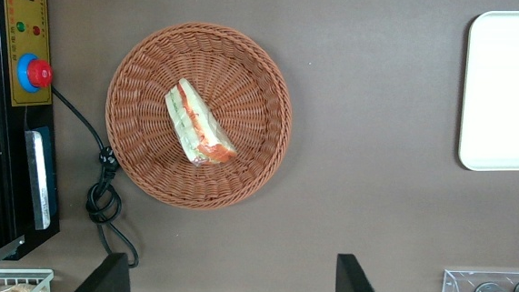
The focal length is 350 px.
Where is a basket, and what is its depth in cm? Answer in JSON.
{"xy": [259, 78], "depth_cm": 57.1}
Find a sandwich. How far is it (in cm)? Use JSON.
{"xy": [198, 123], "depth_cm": 50.7}
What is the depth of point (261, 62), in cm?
53.6
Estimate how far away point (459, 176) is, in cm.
62.2
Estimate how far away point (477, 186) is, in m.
0.625
